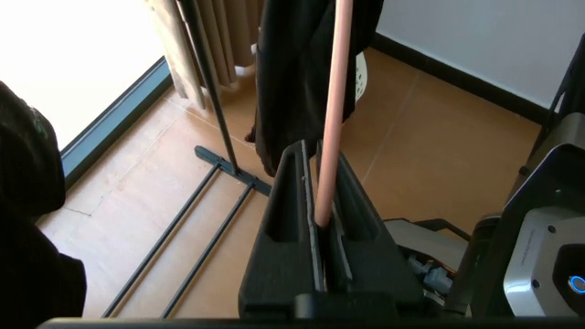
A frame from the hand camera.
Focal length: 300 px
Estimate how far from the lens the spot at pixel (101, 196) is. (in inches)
The camera is 44.7 in from the spot at pixel (101, 196).
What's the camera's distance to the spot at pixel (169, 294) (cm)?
100.8 cm.
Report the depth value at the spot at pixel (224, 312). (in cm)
The depth is 99.5 cm.
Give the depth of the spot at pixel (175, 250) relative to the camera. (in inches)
Somewhere near 41.8 in.
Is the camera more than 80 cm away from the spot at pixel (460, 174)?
yes
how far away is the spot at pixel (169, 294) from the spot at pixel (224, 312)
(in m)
About 0.197 m apart.
